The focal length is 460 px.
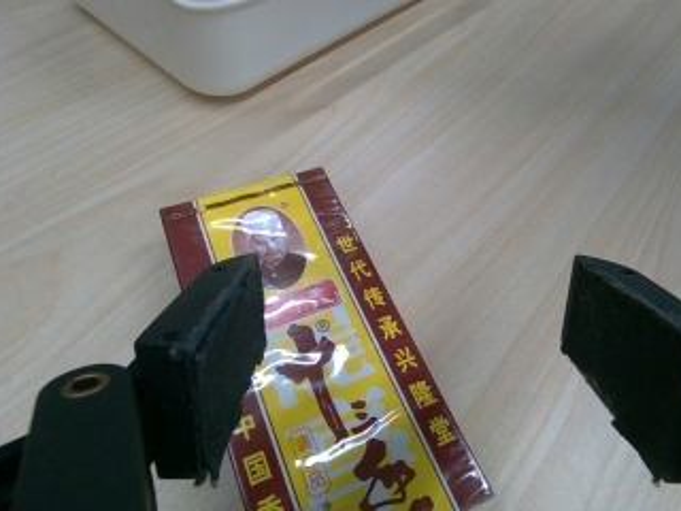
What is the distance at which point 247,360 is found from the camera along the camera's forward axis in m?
0.09

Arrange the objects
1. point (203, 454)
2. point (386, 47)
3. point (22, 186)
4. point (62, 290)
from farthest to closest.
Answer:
point (386, 47) > point (22, 186) > point (62, 290) > point (203, 454)

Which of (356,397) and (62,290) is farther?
(62,290)

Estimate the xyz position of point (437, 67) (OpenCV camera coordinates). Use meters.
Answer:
(0.053, -0.103, 0.250)

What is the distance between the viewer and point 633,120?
0.778ft

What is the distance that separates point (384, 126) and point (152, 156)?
0.345 feet

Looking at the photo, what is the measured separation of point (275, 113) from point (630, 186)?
0.571ft

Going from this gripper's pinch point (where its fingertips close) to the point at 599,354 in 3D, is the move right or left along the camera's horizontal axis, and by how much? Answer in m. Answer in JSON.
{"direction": "right", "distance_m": 0.031}

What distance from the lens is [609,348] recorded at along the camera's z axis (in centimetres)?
8.2

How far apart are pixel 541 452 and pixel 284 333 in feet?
0.30

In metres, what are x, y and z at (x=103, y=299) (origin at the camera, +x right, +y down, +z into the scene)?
(-0.083, 0.015, 0.168)

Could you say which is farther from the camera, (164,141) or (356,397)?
(164,141)

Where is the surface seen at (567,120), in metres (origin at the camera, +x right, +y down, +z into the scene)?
(0.119, -0.071, 0.234)

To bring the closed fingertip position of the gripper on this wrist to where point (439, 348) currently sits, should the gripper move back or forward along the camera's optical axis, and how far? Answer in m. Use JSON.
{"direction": "forward", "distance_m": 0.052}

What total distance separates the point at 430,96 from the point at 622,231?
0.11 m

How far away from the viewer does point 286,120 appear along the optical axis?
0.22 metres

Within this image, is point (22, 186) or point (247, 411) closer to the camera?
point (247, 411)

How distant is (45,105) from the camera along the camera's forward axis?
0.710ft

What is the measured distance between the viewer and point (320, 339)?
0.14 meters

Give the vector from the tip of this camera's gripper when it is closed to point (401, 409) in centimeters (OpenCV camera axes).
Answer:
(-0.1, 3.5, 1.5)

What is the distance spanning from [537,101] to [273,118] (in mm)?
139

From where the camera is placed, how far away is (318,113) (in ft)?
0.74

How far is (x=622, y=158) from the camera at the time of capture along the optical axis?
22.1 centimetres

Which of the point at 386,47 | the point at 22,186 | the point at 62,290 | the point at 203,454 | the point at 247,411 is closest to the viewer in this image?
the point at 203,454

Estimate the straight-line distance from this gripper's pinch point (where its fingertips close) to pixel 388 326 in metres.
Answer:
0.03

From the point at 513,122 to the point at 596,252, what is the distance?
81mm

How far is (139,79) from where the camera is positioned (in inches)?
9.02
